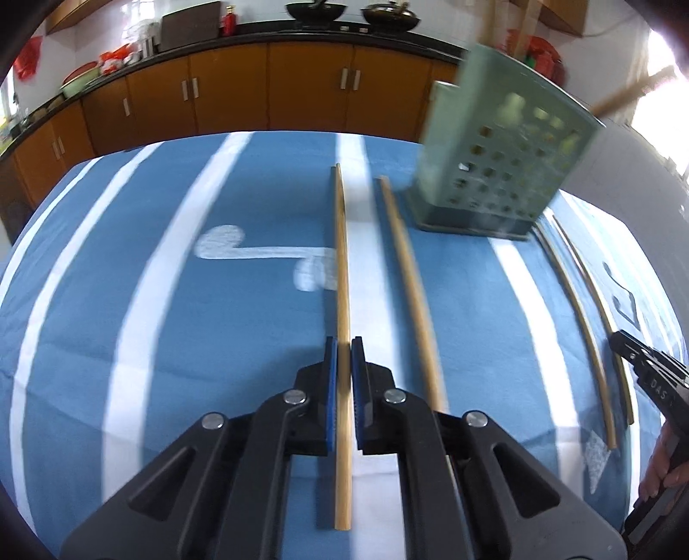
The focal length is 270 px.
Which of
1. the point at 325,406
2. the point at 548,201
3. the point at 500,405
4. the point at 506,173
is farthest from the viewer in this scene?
the point at 548,201

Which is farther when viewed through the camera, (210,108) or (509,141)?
(210,108)

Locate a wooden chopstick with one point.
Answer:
(342, 267)

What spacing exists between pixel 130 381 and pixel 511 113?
0.27m

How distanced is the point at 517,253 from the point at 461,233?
0.06 m

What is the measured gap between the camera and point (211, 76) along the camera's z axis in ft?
2.72

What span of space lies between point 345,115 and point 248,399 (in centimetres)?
133.9

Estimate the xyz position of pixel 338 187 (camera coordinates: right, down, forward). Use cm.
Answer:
(-0.5, -7.9, 21.3)

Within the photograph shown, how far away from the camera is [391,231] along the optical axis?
7.55 inches

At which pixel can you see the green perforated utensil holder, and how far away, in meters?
(503,172), 0.153 meters

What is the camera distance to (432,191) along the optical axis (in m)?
0.17

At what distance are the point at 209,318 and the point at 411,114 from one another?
4.579 feet

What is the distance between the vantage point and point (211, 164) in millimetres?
225

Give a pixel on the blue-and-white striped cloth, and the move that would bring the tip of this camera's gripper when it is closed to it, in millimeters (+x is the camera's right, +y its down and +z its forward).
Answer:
[130,302], offset (-137, -21, -2)

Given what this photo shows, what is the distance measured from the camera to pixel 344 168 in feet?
0.78

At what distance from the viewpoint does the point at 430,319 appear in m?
0.15

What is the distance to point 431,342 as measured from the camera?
138 millimetres

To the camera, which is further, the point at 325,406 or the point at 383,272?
the point at 383,272

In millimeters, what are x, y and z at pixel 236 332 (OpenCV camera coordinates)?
(-57, 27, 131)

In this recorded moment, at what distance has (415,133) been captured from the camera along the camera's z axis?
1.23 m
